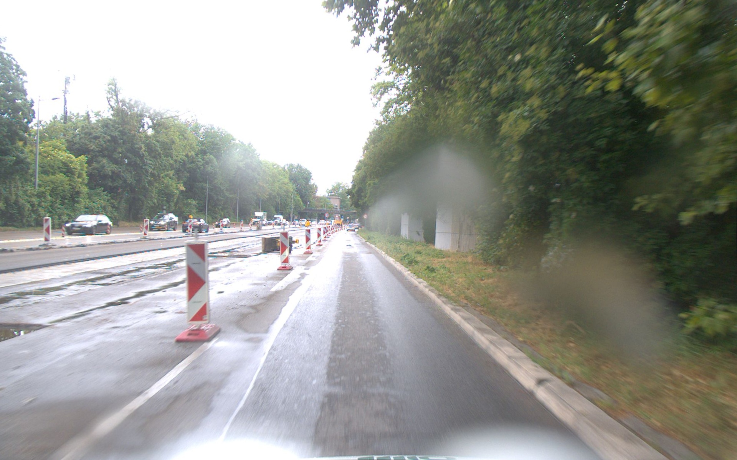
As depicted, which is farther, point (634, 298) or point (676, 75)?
point (634, 298)

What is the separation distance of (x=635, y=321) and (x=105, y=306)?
345 inches

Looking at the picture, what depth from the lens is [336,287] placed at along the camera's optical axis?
15.2m

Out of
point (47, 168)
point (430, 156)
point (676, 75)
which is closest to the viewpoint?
point (676, 75)

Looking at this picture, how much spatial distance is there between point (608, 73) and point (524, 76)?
3.42 metres

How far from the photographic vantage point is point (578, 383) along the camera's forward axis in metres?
5.56

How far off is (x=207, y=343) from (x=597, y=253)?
5.30 meters

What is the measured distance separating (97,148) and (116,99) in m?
16.7

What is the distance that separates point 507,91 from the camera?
8.71m

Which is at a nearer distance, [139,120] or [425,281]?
[425,281]

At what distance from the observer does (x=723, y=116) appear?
5133 mm

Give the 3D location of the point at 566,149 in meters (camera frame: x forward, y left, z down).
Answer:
(9.50, -2.94, -1.13)

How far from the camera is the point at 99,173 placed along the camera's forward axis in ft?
201

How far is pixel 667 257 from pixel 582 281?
113cm

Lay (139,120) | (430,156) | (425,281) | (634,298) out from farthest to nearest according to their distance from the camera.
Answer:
(139,120) → (430,156) → (425,281) → (634,298)

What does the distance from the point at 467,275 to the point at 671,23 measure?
512 inches

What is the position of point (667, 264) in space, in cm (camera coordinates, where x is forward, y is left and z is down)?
(815, -385, 48)

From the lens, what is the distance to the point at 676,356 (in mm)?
6654

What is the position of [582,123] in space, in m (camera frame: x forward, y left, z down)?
(8.61, -2.89, -1.37)

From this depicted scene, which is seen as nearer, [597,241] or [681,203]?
[681,203]

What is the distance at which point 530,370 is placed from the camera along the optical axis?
6.09 meters

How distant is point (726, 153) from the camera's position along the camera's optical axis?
591cm

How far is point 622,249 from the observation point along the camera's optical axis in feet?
26.4
